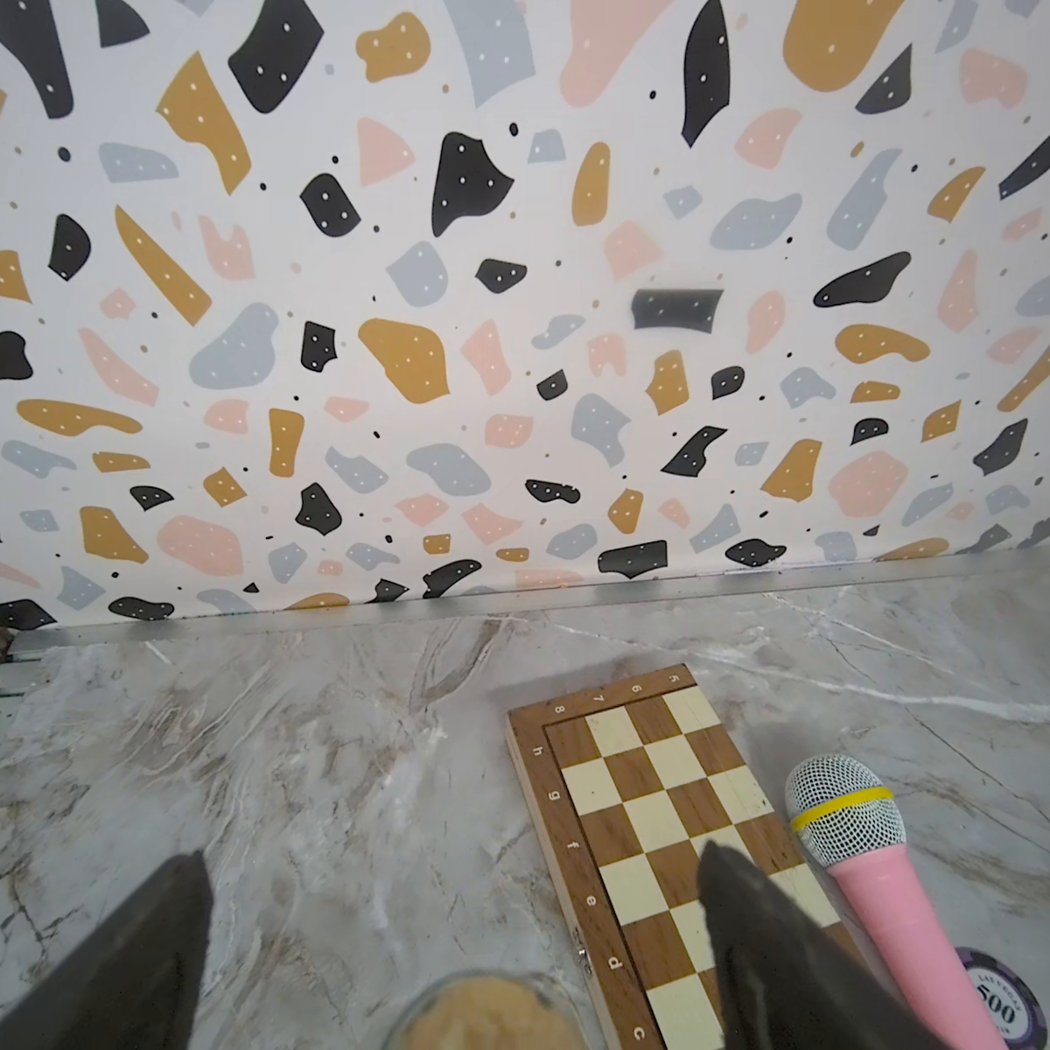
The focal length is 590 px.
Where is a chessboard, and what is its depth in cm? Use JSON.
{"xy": [638, 785], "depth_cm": 32.5}
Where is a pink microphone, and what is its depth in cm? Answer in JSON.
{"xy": [848, 822], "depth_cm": 29.2}
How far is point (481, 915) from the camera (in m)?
0.315
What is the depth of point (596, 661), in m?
0.418
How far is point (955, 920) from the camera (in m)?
0.301
